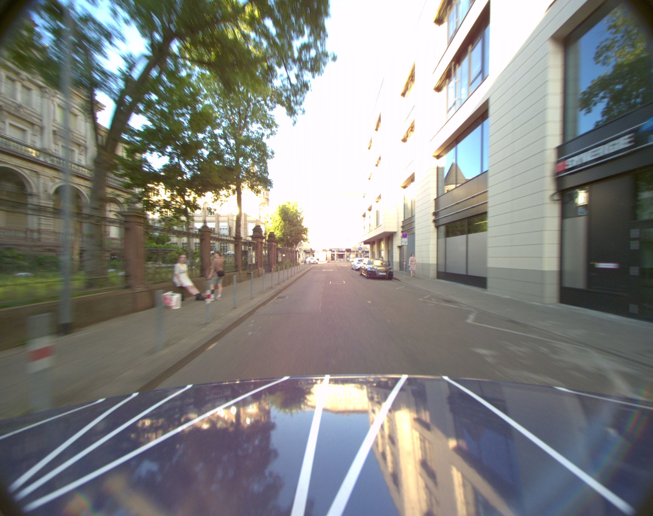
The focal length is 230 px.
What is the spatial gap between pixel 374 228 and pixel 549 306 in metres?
21.5

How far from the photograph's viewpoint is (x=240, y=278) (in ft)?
40.8

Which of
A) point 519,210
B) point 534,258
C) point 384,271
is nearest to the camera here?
point 534,258

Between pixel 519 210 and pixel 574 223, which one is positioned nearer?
pixel 574 223

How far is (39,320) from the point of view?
3.80m

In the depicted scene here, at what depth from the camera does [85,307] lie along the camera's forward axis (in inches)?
179

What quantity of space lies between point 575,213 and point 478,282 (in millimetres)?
4809

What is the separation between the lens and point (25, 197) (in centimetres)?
1867

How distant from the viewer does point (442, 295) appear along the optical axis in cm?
1011

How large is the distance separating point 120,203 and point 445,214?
15727 millimetres

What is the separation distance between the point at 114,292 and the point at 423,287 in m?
12.6

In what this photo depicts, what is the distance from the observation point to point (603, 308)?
20.1ft

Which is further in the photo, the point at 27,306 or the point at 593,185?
the point at 593,185

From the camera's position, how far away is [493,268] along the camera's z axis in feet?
31.2

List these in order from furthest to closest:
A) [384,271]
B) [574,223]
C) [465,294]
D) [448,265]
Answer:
[384,271] → [448,265] → [465,294] → [574,223]

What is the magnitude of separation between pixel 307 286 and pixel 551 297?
10.1 m

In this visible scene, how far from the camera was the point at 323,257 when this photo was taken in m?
63.6

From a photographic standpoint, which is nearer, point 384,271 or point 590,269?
point 590,269

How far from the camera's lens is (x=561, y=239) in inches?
283

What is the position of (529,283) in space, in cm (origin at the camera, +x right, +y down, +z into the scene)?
(685, 79, 777)

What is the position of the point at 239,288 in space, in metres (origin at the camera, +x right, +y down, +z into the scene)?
(-4.32, 1.35, 11.20)

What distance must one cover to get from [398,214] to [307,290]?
14.6m

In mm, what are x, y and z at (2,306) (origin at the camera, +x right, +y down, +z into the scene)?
(-6063, 862, 4279)
